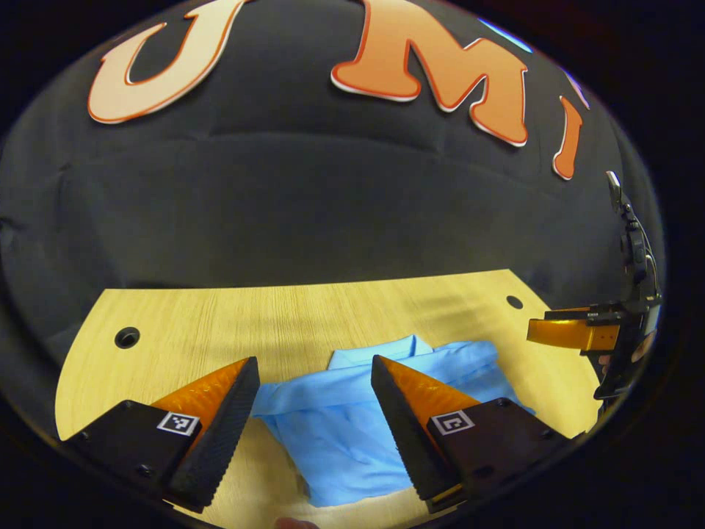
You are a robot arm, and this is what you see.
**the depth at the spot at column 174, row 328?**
30.5 centimetres

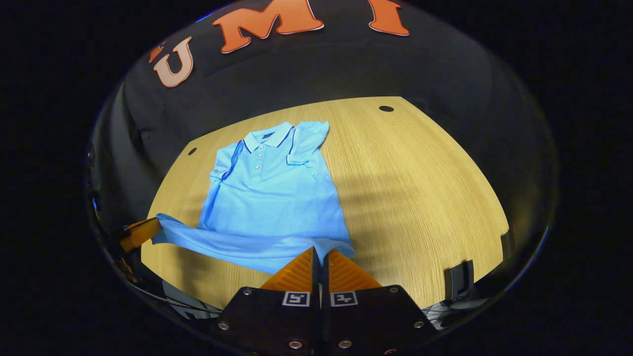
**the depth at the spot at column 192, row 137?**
61.0 centimetres

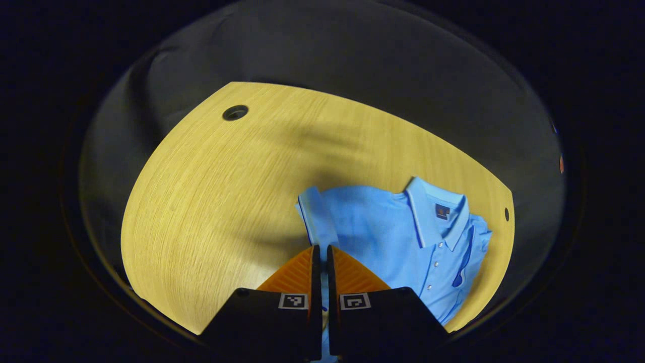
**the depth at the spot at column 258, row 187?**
20.1 centimetres

